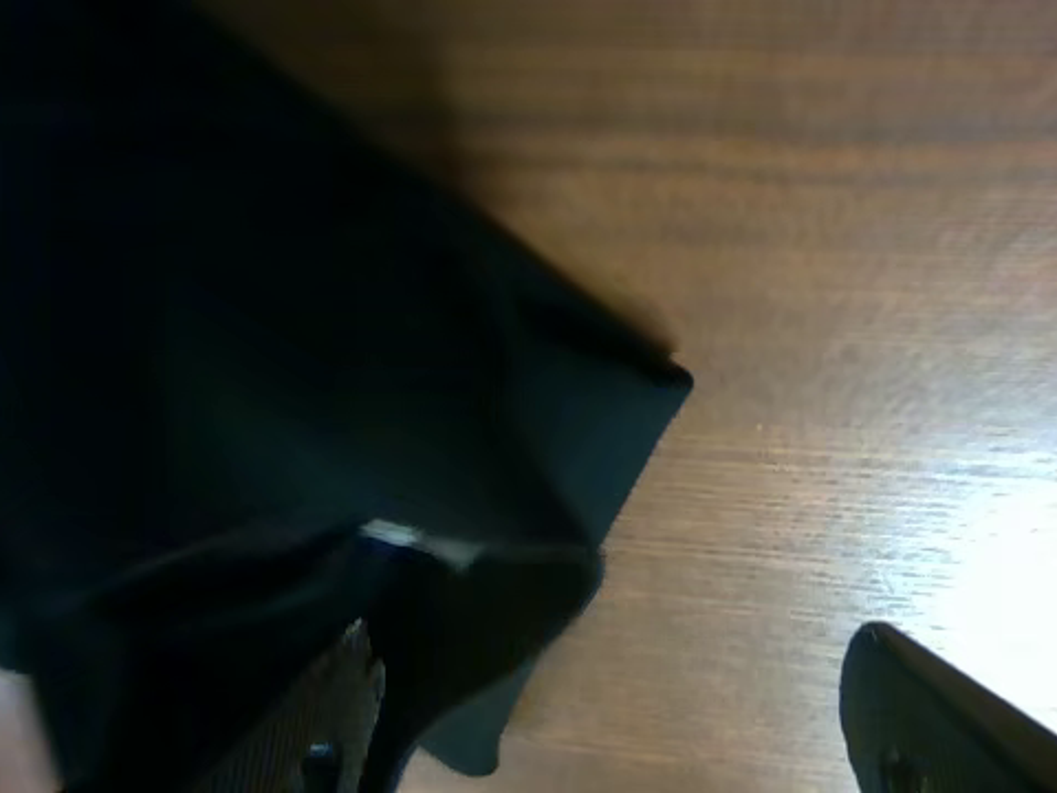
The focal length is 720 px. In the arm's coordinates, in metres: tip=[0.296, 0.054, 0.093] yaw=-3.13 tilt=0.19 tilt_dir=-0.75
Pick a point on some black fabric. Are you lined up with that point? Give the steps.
Black fabric: pixel (258, 309)
Going straight down, the gripper lands at: (664, 415)
Error right in the image ≈ -0.107 m
Error up in the image ≈ 0.027 m
Image right, in the arm's axes = (cos(yaw), sin(yaw)) = (cos(-3.13), sin(-3.13)) = (-1.000, -0.012)
Image up, in the arm's axes = (-sin(yaw), cos(yaw)) = (0.012, -1.000)
Move = error right × image right + error up × image up = -0.107 × (-1.000, -0.012) + 0.027 × (0.012, -1.000) = (0.107, -0.026) m
New position = tip + move = (0.296, 0.054) + (0.107, -0.026) = (0.403, 0.028) m
Distance to move = √(0.107² + (-0.026)²) = 0.110 m
Lined up (within 0.02 m)? 0.110 ≥ 0.02, so no
